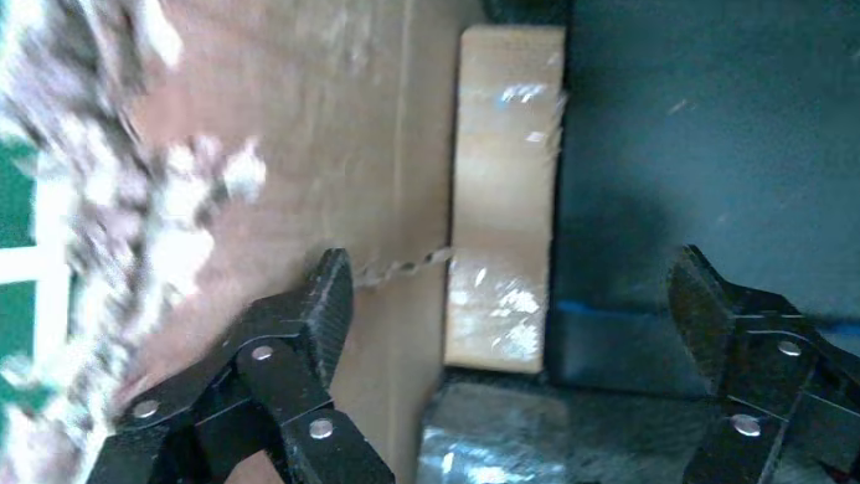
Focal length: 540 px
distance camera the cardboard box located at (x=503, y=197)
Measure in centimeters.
29.6 centimeters, roughly.
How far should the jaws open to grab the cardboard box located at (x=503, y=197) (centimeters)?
I'd estimate 5.5 centimeters.
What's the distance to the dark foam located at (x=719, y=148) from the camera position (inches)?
The depth is 11.9 inches.
